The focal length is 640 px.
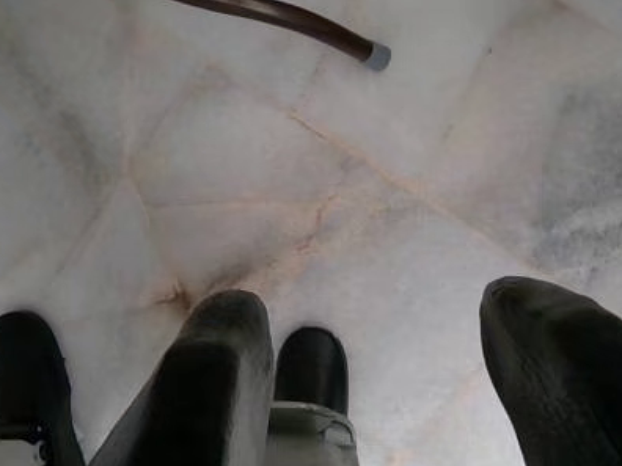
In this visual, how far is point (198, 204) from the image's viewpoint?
649 millimetres

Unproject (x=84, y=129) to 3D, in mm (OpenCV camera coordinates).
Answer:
(-236, -107, 662)

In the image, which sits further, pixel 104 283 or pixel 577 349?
pixel 104 283

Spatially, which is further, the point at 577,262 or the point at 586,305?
the point at 577,262

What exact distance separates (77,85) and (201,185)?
0.561ft

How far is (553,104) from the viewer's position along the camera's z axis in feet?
2.112

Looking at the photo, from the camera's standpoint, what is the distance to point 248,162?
2.133 ft

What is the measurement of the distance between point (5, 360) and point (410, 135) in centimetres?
45.3

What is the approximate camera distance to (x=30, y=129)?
66.6 centimetres

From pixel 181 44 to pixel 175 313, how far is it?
0.278 m

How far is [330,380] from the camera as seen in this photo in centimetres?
58.4

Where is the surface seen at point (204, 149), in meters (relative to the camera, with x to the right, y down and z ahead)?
(-0.108, -0.084, 0.654)

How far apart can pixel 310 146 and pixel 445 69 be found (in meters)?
0.159

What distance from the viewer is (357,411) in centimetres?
62.3

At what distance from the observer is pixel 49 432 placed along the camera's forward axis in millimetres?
591

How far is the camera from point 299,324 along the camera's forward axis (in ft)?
2.081

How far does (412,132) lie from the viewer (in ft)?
2.119

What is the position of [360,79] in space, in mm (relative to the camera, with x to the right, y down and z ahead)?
(51, -157, 653)

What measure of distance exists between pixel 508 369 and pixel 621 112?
638 mm

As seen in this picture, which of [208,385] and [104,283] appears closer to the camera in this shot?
[208,385]

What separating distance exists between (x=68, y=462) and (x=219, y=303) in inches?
23.40
